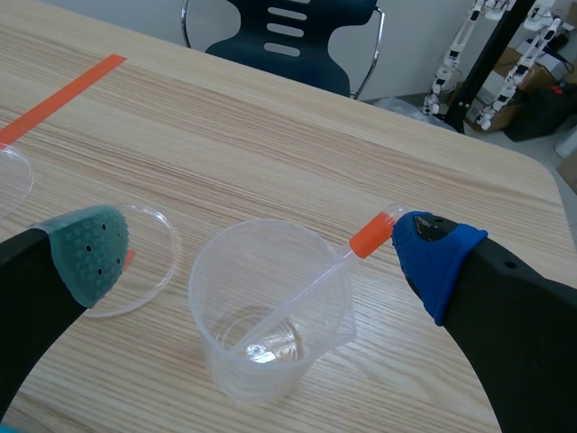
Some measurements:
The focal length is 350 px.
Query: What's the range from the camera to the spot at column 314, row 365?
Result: 23.6 centimetres
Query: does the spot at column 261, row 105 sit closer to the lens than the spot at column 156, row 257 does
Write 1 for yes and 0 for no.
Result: 0
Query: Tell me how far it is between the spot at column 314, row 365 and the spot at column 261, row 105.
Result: 28.5 centimetres
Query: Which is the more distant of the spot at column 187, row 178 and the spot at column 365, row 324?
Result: The spot at column 187, row 178
